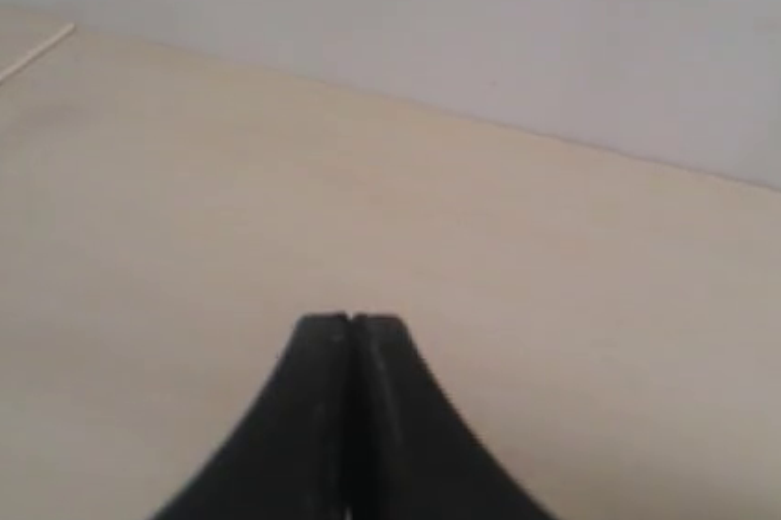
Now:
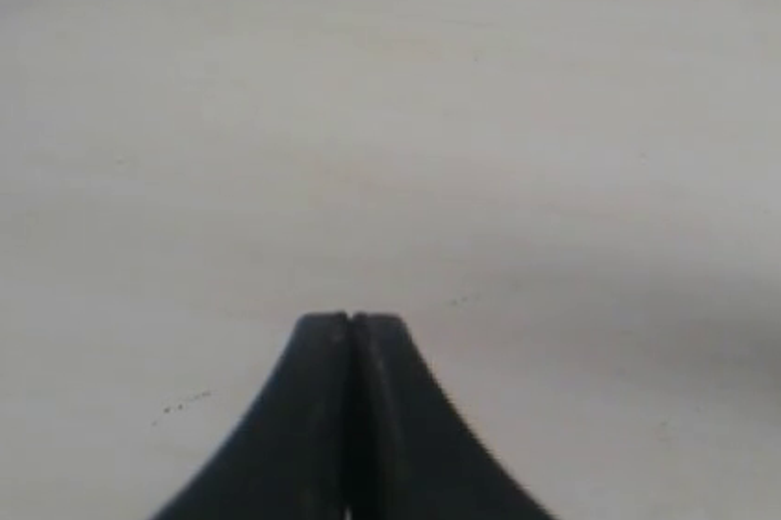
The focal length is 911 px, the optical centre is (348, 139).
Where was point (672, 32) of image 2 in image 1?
[644, 213]
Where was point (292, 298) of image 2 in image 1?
hidden
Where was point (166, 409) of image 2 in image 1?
out of view
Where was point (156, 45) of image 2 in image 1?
[169, 177]
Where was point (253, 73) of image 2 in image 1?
[255, 216]
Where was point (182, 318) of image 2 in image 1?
[166, 469]
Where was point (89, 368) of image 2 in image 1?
[78, 513]
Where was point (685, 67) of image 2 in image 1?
[652, 252]
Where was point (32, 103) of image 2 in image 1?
[50, 227]
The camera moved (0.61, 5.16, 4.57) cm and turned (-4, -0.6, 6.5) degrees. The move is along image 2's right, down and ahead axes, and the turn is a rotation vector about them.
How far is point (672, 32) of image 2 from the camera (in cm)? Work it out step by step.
Same point in image 1: (644, 213)
Lens distortion: small
Corrected for the turn = (644, 213) rotated by (4, 0.6, -6.5) degrees = (657, 115)
Parallax in y = 115 - 32 = 83 px
Pixels from centre = 115 - 139 = -24 px
Depth = (focal length * move down - pixels from centre * move ahead) / parallax = (911 * 5.16 - (-24) * 4.57) / 83 = (4700.76 - (-109.68)) / 83 = 4810.44 / 83 = 58.0 cm
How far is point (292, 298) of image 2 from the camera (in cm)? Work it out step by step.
Same point in image 1: hidden, so can't triangulate
Depth ≈ 37.2 cm
